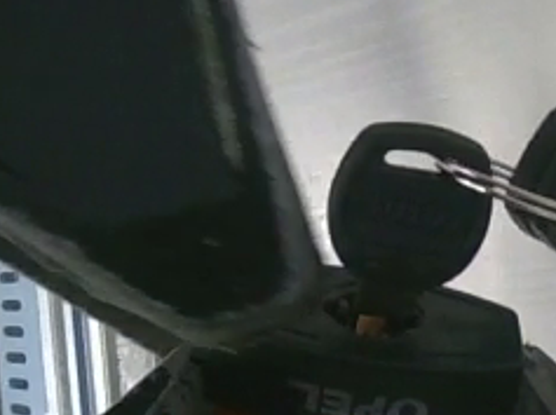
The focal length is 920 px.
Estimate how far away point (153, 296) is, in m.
0.08
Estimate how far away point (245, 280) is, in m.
0.08
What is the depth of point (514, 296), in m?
0.22
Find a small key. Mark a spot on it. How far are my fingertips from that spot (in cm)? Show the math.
Where the fingertips would meet: pixel (362, 368), depth: about 14.9 cm
Small key: pixel (407, 228), depth: about 12.8 cm
Ahead = object depth - fingertip depth = 12.8 - 14.9 = -2.1 cm
Right of the fingertips: about 0.6 cm
Down from the fingertips: about -2.2 cm
Total distance = sqrt(ahead^2 + right^2 + down^2) = sqrt((-2.1)^2 + 0.6^2 + (-2.2)^2) = 3.1 cm
